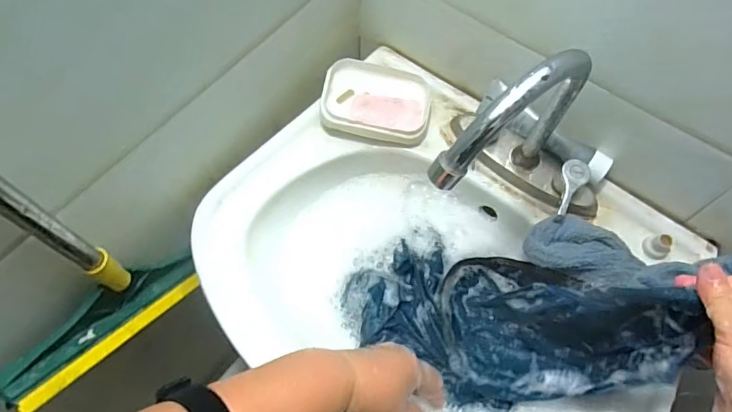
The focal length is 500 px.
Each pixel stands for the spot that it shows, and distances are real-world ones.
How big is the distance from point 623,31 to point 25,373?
0.569 m

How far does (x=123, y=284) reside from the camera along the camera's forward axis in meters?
0.464

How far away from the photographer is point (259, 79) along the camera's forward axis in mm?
510

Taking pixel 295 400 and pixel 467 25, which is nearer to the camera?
pixel 295 400

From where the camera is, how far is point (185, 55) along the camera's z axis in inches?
16.56

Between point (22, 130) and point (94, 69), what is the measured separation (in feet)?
0.205

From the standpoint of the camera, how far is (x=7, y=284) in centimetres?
38.8

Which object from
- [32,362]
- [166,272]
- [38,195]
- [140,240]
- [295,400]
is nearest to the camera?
[295,400]

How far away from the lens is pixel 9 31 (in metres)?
0.304

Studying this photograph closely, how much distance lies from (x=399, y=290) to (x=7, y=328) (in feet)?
1.147

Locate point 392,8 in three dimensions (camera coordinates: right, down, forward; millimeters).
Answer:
(30, -226, 566)

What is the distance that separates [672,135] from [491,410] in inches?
12.43

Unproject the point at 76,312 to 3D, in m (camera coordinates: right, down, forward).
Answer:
(-0.251, 0.093, 0.447)

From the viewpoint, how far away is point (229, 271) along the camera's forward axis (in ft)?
1.639

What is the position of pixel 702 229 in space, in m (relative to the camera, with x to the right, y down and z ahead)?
(0.355, 0.025, 0.512)

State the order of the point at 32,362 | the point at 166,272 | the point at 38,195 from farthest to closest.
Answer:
the point at 166,272, the point at 32,362, the point at 38,195

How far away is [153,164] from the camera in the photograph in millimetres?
449

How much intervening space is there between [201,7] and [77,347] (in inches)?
12.25

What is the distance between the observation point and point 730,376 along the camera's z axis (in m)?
0.297

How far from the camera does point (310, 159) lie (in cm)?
55.6

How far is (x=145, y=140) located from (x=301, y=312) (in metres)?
0.225

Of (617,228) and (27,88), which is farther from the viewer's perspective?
(617,228)

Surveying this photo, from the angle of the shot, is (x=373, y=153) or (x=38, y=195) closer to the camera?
(x=38, y=195)
